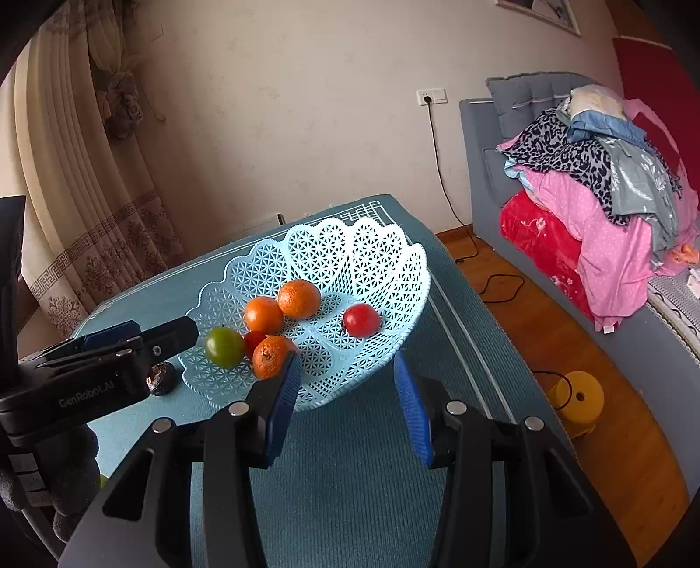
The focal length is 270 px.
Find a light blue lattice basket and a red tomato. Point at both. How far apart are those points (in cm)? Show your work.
Light blue lattice basket: pixel (368, 263), depth ≈ 26.6 cm
Red tomato: pixel (361, 320), depth ≈ 20.7 cm
Gap in the image plane ≈ 5.1 cm
Depth gap = 26.6 - 20.7 = 5.9 cm
Distance = √(gap in the image plane² + depth gap²) = √(5.1² + 5.9²) = 7.8 cm
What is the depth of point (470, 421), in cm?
6.8
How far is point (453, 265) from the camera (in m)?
0.273
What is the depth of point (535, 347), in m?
0.895
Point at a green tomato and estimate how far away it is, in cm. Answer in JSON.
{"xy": [224, 346], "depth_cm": 19.0}
